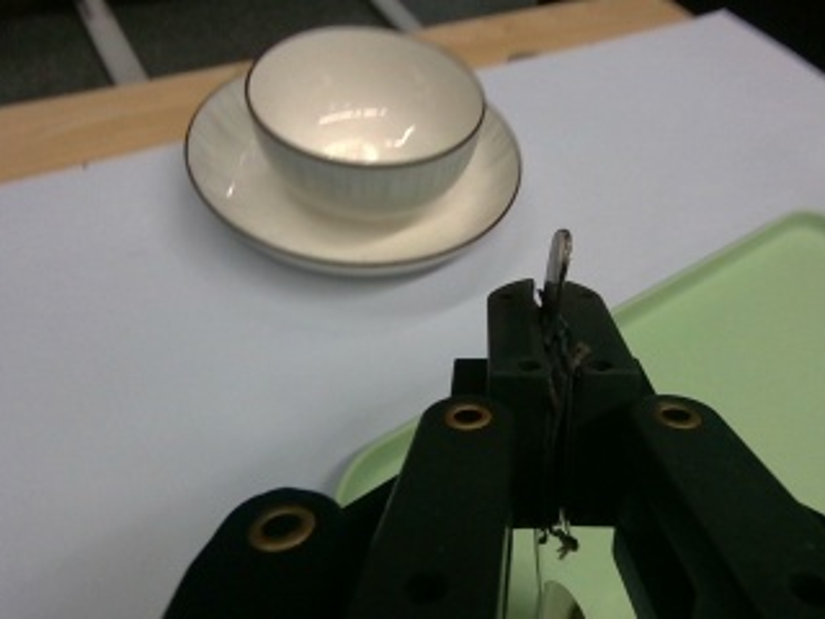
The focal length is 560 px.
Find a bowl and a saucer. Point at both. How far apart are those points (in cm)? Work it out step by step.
Bowl: pixel (367, 107), depth ≈ 31.4 cm
Saucer: pixel (406, 243), depth ≈ 30.4 cm
Difference across the image ≈ 8.2 cm
Depth difference = 31.4 - 30.4 = 1.0 cm
Distance = sqrt(difference across the image^2 + depth difference^2) = sqrt(8.2^2 + 1.0^2) = 8.3 cm
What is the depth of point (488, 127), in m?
0.347
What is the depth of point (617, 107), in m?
0.438
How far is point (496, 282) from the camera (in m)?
0.311
